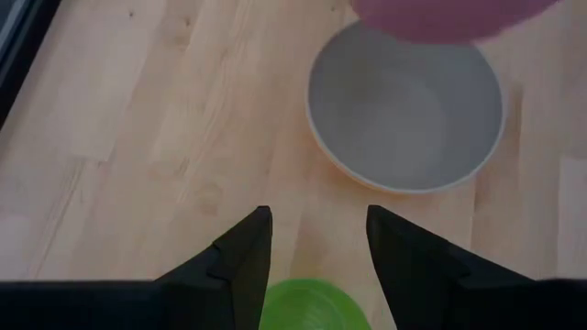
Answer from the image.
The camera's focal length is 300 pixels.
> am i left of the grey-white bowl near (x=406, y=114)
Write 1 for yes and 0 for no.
1
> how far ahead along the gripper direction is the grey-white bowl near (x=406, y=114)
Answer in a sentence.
The gripper's remaining advance to be level with the grey-white bowl near (x=406, y=114) is 8.9 in.
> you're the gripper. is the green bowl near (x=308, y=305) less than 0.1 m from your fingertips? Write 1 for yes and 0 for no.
0
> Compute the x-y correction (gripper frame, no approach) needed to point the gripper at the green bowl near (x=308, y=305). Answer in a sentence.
The alignment correction needed for the green bowl near (x=308, y=305) in the end effector's frame is 0.1 in to the right and 6.7 in down.
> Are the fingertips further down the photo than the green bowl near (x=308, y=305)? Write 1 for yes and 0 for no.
0.
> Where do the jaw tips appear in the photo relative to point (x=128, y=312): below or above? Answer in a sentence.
In the photo, the jaw tips are above point (x=128, y=312).
